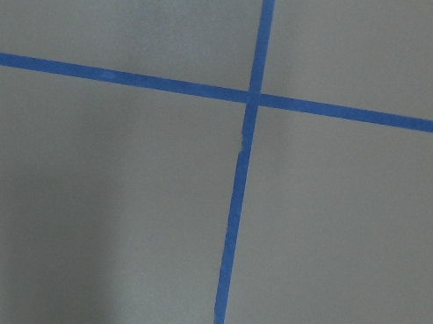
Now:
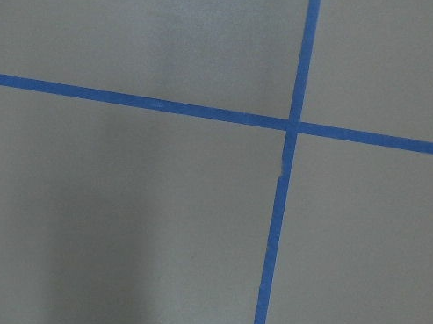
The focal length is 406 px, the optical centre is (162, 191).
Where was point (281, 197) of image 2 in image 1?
[241, 173]
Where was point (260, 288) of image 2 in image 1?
[220, 268]
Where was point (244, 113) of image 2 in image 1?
[202, 85]
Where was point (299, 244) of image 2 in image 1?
[260, 222]
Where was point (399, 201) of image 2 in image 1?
[361, 175]
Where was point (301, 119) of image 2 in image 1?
[262, 91]
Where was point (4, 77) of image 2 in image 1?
out of view
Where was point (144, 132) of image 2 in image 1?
[95, 105]
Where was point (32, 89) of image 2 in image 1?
out of view
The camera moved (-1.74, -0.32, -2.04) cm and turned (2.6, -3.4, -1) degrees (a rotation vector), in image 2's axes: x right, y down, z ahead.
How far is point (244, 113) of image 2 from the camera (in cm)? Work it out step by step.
Match in image 1: (202, 85)
Lens distortion: small
Without the rotation = (202, 85) rotated by (-2.6, 3.4, 1) degrees = (228, 105)
Shift in x = 228 - 244 = -16 px
Pixels from centre = 228 - 162 = 66 px
Depth = (focal length · move right - pixels from centre · move ahead) / shift = (406 · (-1.74) - 66 · (-2.04)) / (-16) = (-706.44 - (-134.64)) / (-16) = -571.8 / (-16) = 35.7 cm
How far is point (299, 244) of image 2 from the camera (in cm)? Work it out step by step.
Match in image 1: (260, 222)
Lens distortion: small
Without the rotation = (260, 222) rotated by (-2.6, 3.4, 1) degrees = (286, 243)
Shift in x = 286 - 299 = -13 px
Pixels from centre = 286 - 162 = 124 px
Depth = (focal length · move right - pixels from centre · move ahead) / shift = (406 · (-1.74) - 124 · (-2.04)) / (-13) = (-706.44 - (-252.96)) / (-13) = -453.48 / (-13) = 34.9 cm
